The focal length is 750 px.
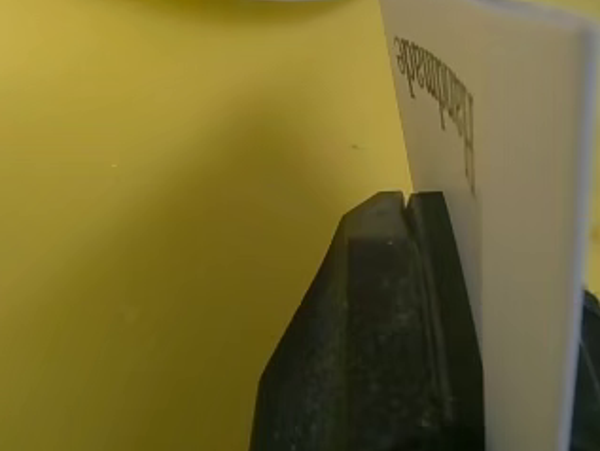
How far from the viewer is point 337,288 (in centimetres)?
7.3

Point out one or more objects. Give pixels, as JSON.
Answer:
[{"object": "white matchbox", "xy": [504, 114]}]

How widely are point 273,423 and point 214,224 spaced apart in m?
0.05

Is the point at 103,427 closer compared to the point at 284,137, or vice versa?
the point at 103,427

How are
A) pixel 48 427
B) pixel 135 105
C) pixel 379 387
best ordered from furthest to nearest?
1. pixel 135 105
2. pixel 48 427
3. pixel 379 387

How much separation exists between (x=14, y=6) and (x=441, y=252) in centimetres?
7.8

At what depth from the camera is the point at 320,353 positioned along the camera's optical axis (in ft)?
0.22

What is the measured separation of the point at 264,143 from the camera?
122mm

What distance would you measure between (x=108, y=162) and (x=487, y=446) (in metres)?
0.07

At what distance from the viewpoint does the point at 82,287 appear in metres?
0.10

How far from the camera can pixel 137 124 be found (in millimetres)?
112

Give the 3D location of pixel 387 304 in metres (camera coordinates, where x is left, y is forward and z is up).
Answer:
(-0.008, 0.068, -0.007)

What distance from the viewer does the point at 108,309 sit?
98 mm

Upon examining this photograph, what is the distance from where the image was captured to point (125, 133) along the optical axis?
0.11m

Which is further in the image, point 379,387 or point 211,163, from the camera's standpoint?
point 211,163

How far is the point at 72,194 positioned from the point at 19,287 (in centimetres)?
1.4

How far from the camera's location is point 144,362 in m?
0.10

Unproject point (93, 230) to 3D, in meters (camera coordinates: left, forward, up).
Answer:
(0.027, 0.102, 0.000)
